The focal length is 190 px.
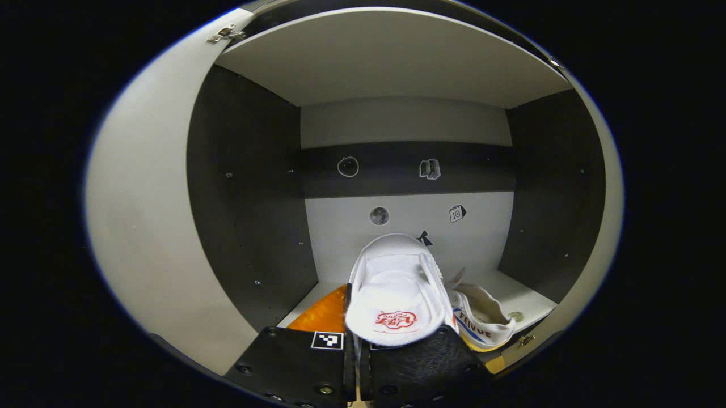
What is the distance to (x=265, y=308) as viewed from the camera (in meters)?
0.190

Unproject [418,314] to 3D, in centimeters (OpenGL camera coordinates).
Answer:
(3.6, -7.8, -9.2)

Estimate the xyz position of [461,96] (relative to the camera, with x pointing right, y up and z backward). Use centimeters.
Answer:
(20.3, 25.6, -26.2)

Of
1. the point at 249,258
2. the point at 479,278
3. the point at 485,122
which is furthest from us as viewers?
the point at 479,278

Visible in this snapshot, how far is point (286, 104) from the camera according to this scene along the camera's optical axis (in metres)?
0.273

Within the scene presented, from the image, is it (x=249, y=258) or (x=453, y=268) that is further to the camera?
(x=453, y=268)

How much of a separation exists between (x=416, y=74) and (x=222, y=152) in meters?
0.293

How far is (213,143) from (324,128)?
0.793 feet

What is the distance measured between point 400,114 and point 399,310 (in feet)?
1.169

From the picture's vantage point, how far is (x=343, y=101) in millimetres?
312

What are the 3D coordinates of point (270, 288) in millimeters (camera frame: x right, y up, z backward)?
(-135, -138, -220)

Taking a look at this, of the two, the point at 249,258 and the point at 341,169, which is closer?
the point at 249,258

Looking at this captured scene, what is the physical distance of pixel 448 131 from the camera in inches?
11.97

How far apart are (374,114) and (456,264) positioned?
0.419m

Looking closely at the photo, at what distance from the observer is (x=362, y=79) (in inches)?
8.78

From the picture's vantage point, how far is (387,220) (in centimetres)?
36.3

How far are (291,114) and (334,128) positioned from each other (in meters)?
0.095

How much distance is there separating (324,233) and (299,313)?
0.200 m

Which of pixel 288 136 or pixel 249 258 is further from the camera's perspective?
pixel 288 136

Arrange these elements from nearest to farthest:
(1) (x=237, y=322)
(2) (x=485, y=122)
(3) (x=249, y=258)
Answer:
(1) (x=237, y=322) < (3) (x=249, y=258) < (2) (x=485, y=122)

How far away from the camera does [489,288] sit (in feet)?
0.962

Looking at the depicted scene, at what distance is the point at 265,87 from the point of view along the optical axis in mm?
196

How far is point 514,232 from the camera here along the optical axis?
30.9 centimetres
